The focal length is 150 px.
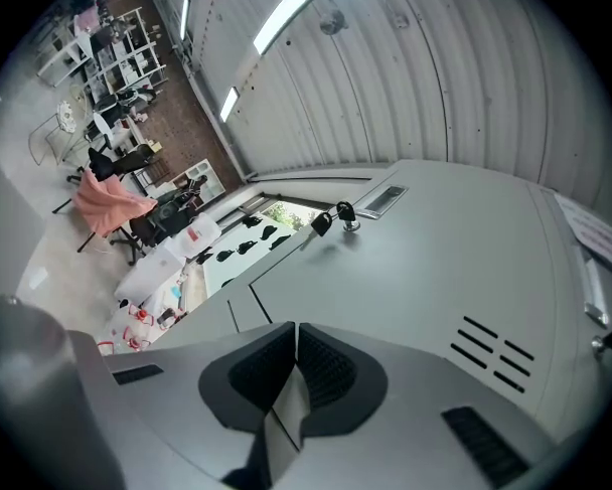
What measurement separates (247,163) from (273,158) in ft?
4.981

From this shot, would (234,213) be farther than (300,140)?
Yes

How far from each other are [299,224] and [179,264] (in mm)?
1335

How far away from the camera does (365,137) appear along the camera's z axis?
1.246 meters

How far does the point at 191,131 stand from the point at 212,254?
10.696 ft

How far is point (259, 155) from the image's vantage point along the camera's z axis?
3.023 m

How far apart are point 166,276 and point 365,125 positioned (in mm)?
2322

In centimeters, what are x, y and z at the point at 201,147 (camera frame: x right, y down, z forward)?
(-251.9, -241.5, 289.8)

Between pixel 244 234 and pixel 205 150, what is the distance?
2.840 meters

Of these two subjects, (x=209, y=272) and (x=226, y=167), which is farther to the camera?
(x=226, y=167)

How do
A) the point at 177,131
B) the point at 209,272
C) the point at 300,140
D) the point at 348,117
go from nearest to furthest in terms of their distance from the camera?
the point at 348,117 < the point at 209,272 < the point at 300,140 < the point at 177,131

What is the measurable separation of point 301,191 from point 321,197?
44.7cm

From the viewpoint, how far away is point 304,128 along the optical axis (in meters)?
1.701

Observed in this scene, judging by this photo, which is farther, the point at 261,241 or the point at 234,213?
the point at 234,213

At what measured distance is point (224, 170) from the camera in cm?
341.8

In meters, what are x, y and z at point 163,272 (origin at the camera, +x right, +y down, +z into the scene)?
(-1.302, 0.244, 1.063)

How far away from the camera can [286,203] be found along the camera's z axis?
8.353 ft

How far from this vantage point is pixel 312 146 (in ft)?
6.008

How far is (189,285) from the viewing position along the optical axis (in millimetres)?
1695

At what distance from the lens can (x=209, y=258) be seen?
1.966m

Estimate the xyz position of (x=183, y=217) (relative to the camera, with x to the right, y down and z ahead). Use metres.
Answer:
(-1.703, -0.391, 1.756)

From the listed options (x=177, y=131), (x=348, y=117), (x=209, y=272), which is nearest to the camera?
(x=348, y=117)

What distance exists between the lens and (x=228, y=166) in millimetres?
3448
